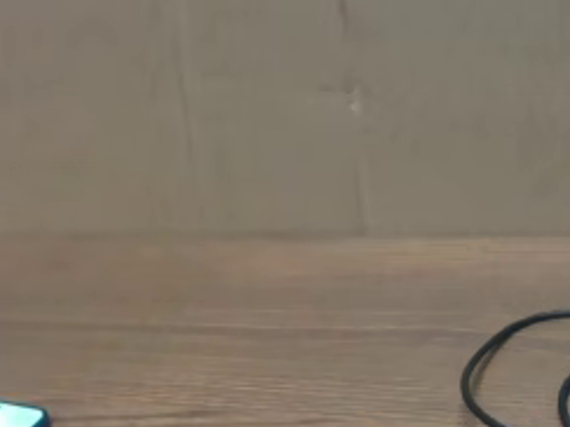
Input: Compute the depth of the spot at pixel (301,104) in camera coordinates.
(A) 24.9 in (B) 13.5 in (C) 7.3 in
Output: A
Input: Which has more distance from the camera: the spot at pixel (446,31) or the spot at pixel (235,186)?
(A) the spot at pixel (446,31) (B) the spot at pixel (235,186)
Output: B
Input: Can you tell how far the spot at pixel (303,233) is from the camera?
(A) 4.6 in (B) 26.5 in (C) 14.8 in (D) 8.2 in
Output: B
